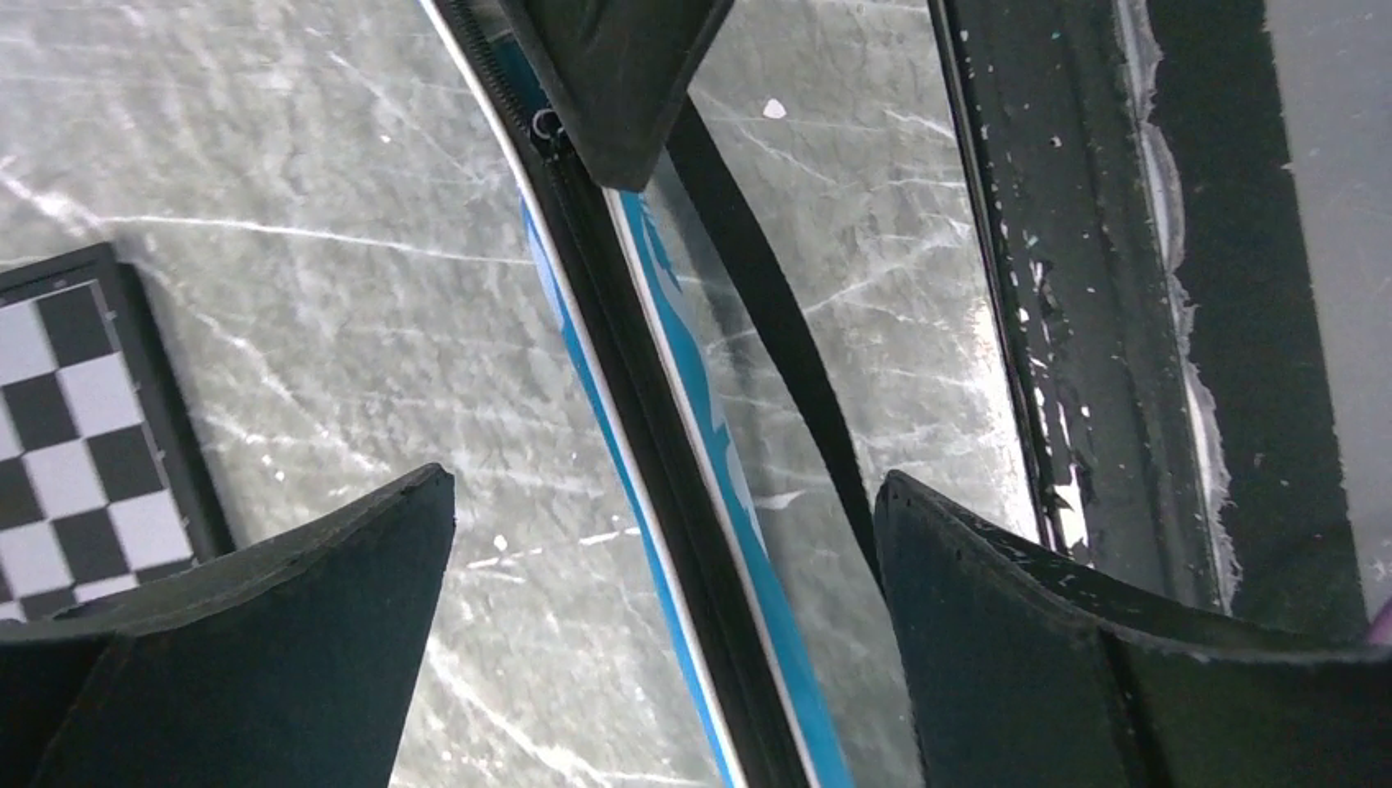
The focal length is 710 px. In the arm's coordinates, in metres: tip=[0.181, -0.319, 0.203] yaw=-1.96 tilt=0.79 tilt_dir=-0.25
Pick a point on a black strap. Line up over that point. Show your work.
Black strap: at (713, 189)
Going straight down, the gripper lands at: (665, 481)
Offset right in the image ≈ -0.011 m (measured parallel to the ground, though from here the point appears right of the landing spot)
Offset up in the image ≈ 0.093 m
Image right, in the arm's axes = (cos(yaw), sin(yaw)) = (cos(-1.96), sin(-1.96)) = (-0.379, -0.925)
Image up, in the arm's axes = (-sin(yaw), cos(yaw)) = (0.925, -0.379)
Move = offset right × image right + offset up × image up = -0.011 × (-0.379, -0.925) + 0.093 × (0.925, -0.379) = (0.090, -0.025) m
New position = tip + move = (0.181, -0.319) + (0.090, -0.025) = (0.271, -0.344) m
Distance to move = √(0.090² + (-0.025)²) = 0.093 m
Lined up already (within 0.02 m)? 0.093 ≥ 0.02, so no
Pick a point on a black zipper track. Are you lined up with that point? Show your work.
Black zipper track: at (572, 201)
Going straight down, the gripper lands at: (665, 481)
Offset right in the image ≈ -0.022 m
Offset up in the image ≈ 0.059 m
Image right, in the arm's axes = (cos(yaw), sin(yaw)) = (cos(-1.96), sin(-1.96)) = (-0.379, -0.925)
Image up, in the arm's axes = (-sin(yaw), cos(yaw)) = (0.925, -0.379)
Move = offset right × image right + offset up × image up = -0.022 × (-0.379, -0.925) + 0.059 × (0.925, -0.379) = (0.063, -0.002) m
New position = tip + move = (0.181, -0.319) + (0.063, -0.002) = (0.244, -0.321) m
Distance to move = √(0.063² + (-0.002)²) = 0.063 m
Lined up (within 0.02 m)? 0.063 ≥ 0.02, so no
